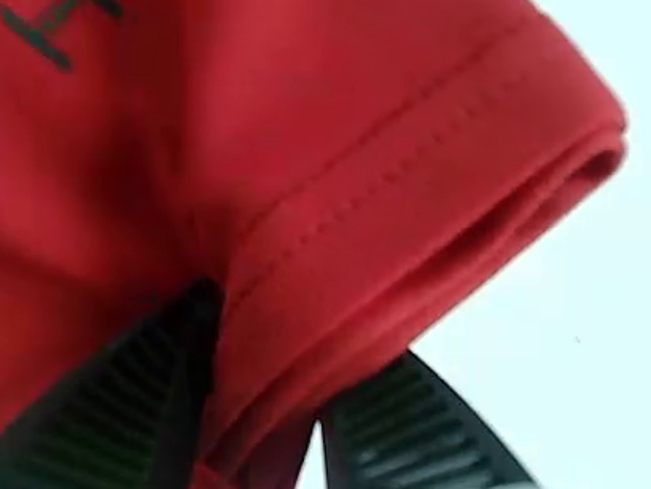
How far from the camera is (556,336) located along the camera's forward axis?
262 millimetres

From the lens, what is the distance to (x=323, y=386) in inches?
4.16

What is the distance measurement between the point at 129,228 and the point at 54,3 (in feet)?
0.146

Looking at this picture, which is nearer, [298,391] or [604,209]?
[298,391]

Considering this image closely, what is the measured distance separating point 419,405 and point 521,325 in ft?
0.541

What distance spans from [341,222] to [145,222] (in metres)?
0.051

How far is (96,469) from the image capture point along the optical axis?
88 mm

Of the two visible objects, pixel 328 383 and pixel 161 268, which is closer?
pixel 328 383

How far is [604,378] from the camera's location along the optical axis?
0.894ft

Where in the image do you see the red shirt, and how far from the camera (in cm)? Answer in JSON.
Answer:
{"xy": [94, 139], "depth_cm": 13.5}

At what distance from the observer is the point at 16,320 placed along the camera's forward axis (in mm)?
135

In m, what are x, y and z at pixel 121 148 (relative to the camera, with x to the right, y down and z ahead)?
(-0.039, -0.018, 0.136)

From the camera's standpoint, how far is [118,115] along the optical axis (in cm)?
13.5

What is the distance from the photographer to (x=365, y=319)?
4.11 inches

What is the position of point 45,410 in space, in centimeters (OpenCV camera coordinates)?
(-3.7, 2.2, 9.5)

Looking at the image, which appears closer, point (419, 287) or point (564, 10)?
point (419, 287)

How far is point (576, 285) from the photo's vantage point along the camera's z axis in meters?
0.262
